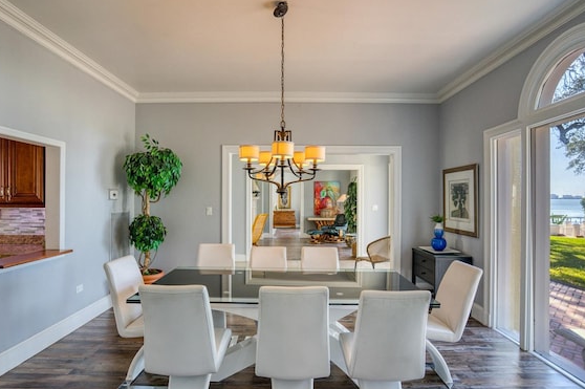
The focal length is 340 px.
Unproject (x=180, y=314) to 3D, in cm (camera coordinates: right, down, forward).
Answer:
(-60, 64, 178)

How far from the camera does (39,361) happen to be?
2.76 metres

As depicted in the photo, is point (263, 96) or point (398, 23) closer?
point (398, 23)

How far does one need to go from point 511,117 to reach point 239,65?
2.78 m

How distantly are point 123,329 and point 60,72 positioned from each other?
253cm

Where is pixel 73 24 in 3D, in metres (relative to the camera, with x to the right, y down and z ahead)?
(-1.85, -1.43, 2.81)

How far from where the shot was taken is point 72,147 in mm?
3418

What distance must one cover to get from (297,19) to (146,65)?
1.92 meters

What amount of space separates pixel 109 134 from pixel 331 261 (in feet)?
10.1

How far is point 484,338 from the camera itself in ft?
10.9

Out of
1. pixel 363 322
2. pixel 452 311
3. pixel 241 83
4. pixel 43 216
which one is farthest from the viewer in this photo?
pixel 241 83

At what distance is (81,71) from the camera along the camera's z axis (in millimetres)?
3559

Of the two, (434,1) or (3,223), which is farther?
(3,223)

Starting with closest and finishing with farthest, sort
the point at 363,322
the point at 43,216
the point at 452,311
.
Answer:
the point at 363,322 → the point at 452,311 → the point at 43,216

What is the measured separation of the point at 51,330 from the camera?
121 inches

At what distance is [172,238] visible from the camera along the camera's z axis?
185 inches

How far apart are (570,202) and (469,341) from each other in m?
1.54

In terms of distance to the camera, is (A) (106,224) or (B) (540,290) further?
(A) (106,224)

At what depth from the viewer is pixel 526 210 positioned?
2993 mm

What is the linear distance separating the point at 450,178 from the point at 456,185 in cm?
18

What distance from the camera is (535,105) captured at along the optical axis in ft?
9.61

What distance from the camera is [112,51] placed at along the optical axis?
335 centimetres

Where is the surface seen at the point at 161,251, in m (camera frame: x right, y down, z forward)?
(-1.83, 0.80, 4.69)
